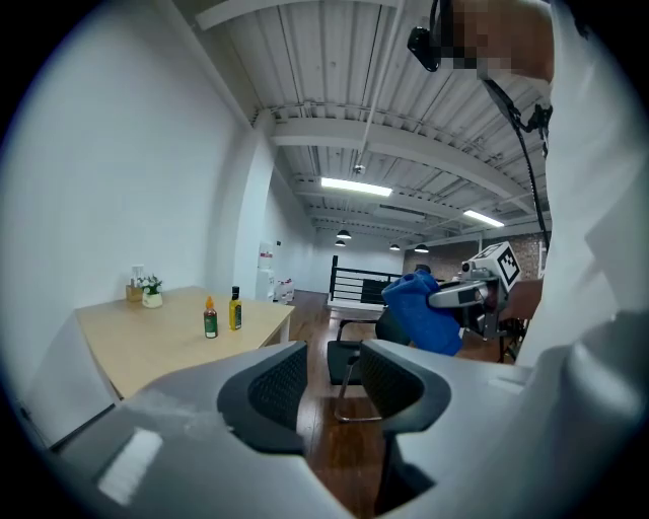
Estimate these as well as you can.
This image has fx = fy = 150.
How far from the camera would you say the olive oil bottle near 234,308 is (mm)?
I'd estimate 600 mm.
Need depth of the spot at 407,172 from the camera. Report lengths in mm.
2406 mm.
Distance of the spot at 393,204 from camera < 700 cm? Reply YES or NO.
YES.
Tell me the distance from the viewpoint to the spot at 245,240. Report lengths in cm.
Its depth is about 155 cm.
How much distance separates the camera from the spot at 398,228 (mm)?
It's 4460 mm away.
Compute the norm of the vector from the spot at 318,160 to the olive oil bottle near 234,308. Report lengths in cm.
That's roughly 286 cm.
